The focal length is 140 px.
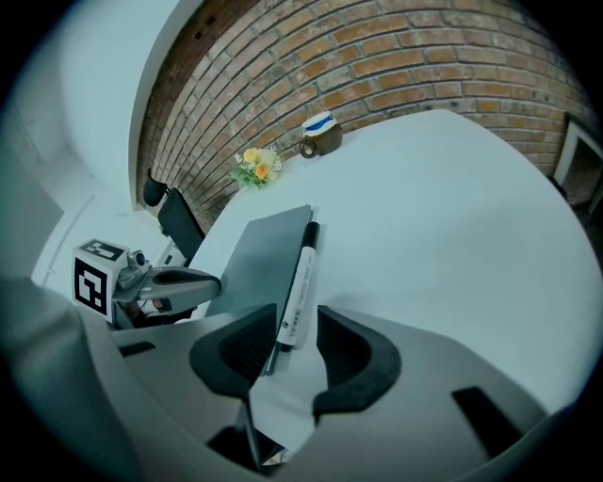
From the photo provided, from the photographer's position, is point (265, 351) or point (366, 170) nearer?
point (265, 351)

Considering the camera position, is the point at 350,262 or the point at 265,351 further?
the point at 350,262

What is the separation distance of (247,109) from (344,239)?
623mm

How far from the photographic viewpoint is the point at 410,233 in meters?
0.12

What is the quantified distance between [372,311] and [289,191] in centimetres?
26.9

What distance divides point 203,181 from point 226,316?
3.370ft

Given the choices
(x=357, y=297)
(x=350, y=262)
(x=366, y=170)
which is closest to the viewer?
(x=357, y=297)

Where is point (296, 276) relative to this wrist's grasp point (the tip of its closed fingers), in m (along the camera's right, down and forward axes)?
(0.003, -0.010, 0.043)

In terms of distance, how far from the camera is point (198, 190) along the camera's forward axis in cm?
89.4

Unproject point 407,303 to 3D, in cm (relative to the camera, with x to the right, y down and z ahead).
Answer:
(8.5, 5.3, 9.1)

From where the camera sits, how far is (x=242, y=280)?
0.19 metres

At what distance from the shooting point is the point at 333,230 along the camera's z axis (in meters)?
0.18

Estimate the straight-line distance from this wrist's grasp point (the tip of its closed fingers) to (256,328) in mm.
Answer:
37

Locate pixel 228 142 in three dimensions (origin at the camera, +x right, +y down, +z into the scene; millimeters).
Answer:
(-336, -445, 561)

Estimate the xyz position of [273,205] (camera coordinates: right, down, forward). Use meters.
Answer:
(-0.056, -0.067, 0.301)

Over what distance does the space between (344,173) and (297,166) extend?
18.8 cm

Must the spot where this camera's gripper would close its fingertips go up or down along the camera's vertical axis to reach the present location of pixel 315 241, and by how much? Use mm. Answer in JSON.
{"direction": "up", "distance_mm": 47}

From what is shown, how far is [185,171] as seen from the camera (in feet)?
2.50

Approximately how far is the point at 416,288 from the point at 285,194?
0.28 m

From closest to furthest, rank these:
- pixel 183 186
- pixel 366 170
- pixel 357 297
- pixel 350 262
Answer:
pixel 357 297 → pixel 350 262 → pixel 366 170 → pixel 183 186

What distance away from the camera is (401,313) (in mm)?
89

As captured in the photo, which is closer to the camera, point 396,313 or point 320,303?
point 396,313

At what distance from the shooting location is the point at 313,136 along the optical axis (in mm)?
290

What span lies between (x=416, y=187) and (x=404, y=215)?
48mm

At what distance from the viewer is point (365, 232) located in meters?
0.15

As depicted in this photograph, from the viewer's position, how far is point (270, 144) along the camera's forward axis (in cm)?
54.1

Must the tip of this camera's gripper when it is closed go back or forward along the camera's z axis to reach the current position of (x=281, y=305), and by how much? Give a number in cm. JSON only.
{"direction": "forward", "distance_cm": 2.9}
